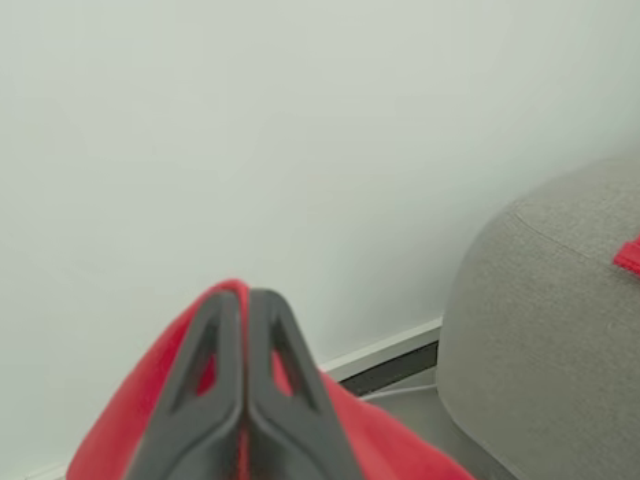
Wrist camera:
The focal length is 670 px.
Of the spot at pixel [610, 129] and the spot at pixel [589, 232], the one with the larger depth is the spot at pixel [610, 129].
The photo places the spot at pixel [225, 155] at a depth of 57.0cm.
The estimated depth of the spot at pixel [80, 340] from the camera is 56.1cm.
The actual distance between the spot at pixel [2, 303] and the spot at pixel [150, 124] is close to 18.7cm.
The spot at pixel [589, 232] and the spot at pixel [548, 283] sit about 4.8cm from each other.
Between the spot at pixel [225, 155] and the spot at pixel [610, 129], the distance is 51.0cm.
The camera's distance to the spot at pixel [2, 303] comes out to 50.3cm.
